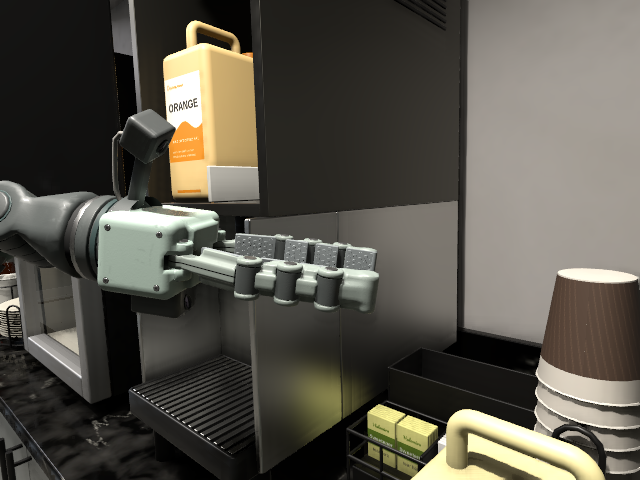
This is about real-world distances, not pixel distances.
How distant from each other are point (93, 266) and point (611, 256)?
730 mm

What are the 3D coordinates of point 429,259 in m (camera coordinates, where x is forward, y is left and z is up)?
(0.690, -0.182, -0.032)

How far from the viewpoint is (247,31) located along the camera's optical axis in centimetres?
69.8

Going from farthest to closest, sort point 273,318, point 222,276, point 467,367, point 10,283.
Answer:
1. point 10,283
2. point 467,367
3. point 273,318
4. point 222,276

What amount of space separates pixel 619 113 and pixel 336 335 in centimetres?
55.4

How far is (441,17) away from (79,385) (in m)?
0.89

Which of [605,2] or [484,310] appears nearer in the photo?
[605,2]

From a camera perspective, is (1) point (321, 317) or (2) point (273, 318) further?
(1) point (321, 317)

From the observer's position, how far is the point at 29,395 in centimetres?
82.1

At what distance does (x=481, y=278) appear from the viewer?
0.81m

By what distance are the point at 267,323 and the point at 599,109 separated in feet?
2.03

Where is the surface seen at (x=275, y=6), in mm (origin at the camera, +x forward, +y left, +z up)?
(413, 44, 232)

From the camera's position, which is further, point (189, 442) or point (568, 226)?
point (568, 226)

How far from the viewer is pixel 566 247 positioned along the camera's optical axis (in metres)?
0.71

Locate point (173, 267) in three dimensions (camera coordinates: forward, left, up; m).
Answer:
(0.262, 0.092, -0.017)

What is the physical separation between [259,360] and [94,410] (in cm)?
51.7

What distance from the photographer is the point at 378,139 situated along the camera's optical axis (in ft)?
1.83

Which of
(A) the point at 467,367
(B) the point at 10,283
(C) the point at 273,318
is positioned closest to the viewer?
(C) the point at 273,318

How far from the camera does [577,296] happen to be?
32.3 cm

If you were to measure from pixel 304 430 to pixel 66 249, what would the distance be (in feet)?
1.09

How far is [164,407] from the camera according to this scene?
527mm

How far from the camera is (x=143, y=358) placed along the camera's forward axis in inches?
23.63

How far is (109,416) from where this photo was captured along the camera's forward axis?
73.4 cm
